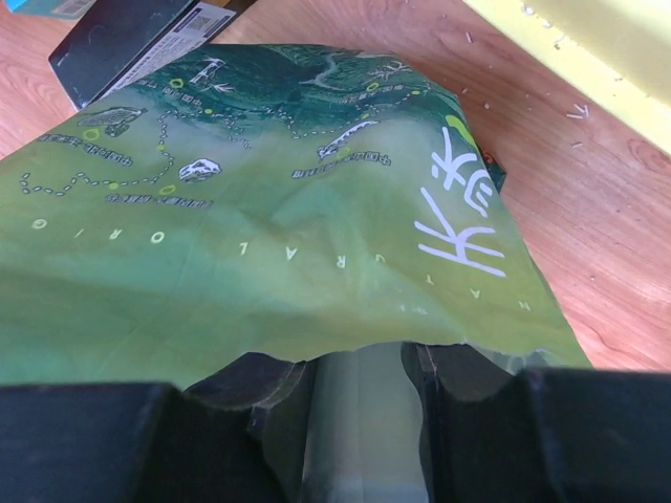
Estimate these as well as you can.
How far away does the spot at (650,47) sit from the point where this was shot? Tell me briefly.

Somewhere near 12.5 cm.

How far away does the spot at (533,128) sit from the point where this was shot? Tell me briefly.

Somewhere near 25.5 cm.

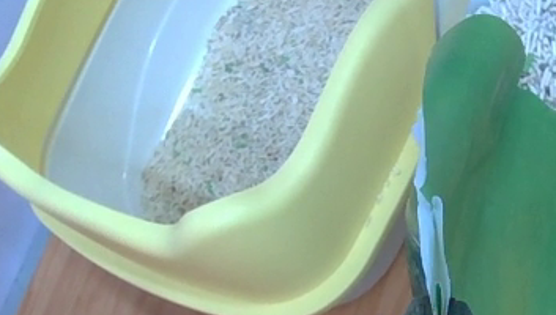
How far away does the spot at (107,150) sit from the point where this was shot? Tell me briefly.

Somewhere near 55.5 cm.

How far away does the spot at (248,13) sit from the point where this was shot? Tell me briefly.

Somewhere near 58.5 cm.

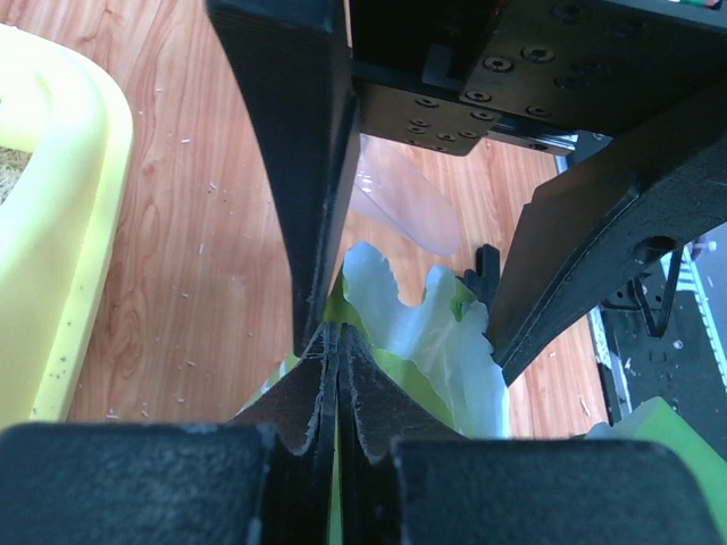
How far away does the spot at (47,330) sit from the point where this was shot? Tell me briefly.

Somewhere near 22.2 cm.

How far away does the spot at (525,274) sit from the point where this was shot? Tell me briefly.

Somewhere near 15.0 cm.

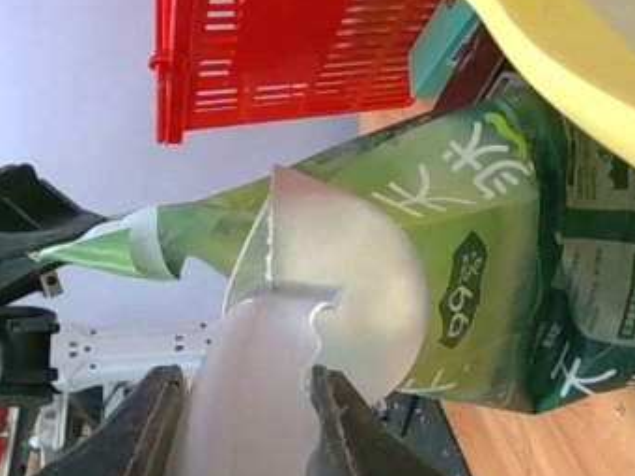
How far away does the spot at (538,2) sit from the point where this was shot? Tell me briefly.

Somewhere near 29.8 cm.

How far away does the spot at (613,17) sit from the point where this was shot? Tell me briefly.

Somewhere near 32.3 cm.

